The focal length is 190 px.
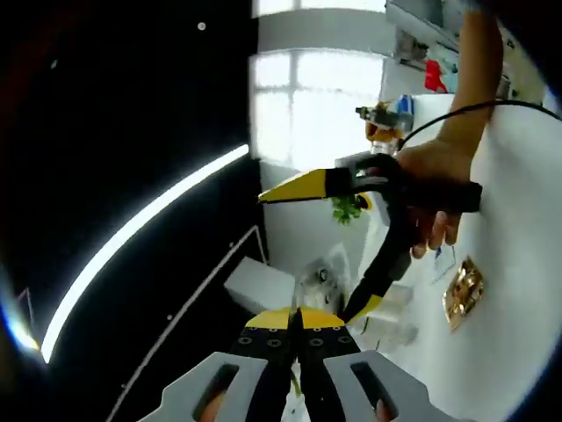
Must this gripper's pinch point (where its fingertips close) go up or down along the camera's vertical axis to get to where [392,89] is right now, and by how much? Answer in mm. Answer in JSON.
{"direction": "up", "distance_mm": 1487}

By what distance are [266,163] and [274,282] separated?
1902 millimetres

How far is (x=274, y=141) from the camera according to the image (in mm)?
2621

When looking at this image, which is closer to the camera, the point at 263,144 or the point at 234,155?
the point at 234,155

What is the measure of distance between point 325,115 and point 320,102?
18.8cm

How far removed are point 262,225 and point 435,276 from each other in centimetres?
358.1

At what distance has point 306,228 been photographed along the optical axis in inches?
125.92

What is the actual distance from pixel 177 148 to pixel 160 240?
1178 millimetres

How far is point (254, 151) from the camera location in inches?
107.32

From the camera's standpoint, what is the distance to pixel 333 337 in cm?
7.3

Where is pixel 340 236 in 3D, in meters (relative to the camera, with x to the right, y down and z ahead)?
(0.804, 0.239, 2.926)

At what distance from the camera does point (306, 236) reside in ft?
10.854

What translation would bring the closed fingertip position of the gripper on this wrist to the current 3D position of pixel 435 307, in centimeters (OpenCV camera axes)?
(21.3, 7.3, 6.2)

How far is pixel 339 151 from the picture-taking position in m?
2.225

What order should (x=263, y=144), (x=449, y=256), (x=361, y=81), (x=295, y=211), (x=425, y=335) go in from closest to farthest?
1. (x=425, y=335)
2. (x=449, y=256)
3. (x=361, y=81)
4. (x=263, y=144)
5. (x=295, y=211)

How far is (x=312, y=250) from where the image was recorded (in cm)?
343.5

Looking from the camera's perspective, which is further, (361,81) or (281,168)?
(281,168)

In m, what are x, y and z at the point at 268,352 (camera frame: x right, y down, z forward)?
(-0.009, 0.055, 0.064)

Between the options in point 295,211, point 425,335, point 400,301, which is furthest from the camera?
point 295,211

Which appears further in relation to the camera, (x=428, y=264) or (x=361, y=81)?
(x=361, y=81)

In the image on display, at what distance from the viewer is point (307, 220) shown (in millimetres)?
3070

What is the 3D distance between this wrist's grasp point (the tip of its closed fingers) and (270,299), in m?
2.842

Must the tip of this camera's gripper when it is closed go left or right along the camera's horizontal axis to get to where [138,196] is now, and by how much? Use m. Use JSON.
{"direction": "left", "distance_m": 1.593}

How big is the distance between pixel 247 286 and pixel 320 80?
3156 millimetres

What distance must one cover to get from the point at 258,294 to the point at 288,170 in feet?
6.480

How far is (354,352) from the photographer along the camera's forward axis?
60 mm

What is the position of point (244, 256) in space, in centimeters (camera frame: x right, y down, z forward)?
(-81.0, 60.4, 319.3)
